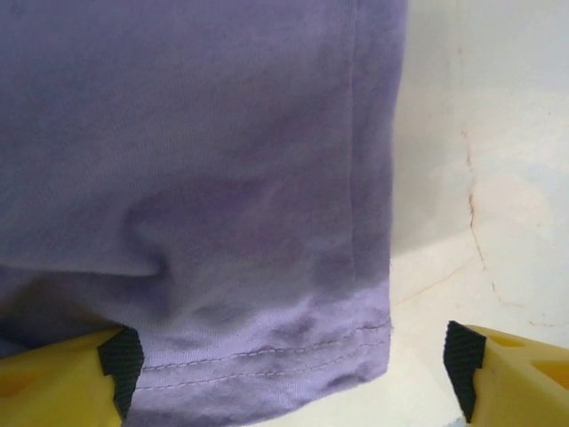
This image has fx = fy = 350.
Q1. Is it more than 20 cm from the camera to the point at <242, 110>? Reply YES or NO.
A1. NO

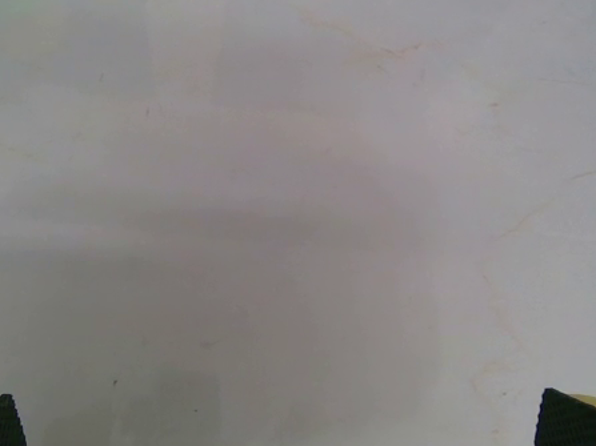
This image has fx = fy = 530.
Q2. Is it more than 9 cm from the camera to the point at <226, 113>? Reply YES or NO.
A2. YES

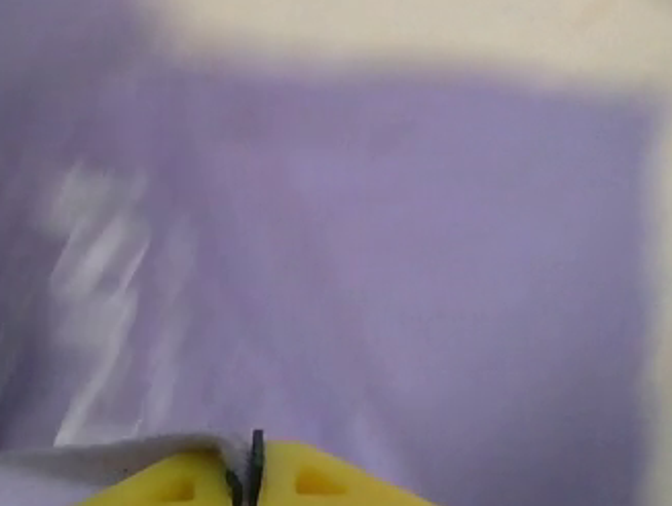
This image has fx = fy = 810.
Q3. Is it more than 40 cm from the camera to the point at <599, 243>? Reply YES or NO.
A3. YES

